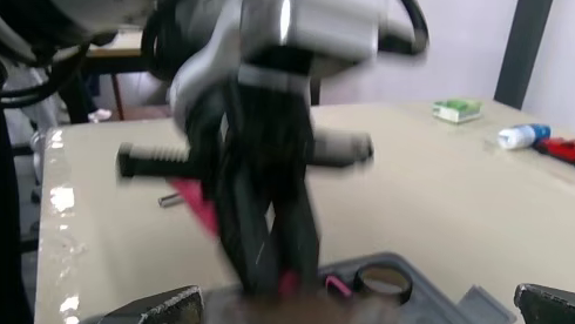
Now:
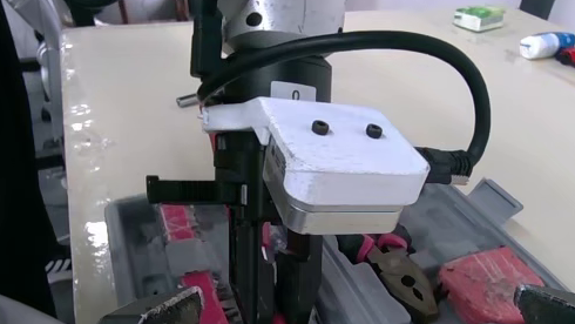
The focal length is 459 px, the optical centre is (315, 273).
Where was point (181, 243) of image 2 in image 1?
out of view
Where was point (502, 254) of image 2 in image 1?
out of view
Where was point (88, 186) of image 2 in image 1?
[58, 298]
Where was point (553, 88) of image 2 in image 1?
[533, 179]
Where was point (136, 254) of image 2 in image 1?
out of view
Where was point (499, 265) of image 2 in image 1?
out of view
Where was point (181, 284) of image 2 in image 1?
out of view
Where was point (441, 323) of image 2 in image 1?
out of view
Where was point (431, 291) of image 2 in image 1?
out of view
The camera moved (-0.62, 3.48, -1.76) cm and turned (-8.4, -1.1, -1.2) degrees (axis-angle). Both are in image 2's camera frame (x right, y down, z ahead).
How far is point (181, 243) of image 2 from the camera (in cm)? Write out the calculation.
In image 1: out of view, so can't triangulate
Depth ≈ 29.0 cm
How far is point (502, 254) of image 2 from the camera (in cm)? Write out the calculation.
In image 1: out of view, so can't triangulate
Depth ≈ 28.9 cm
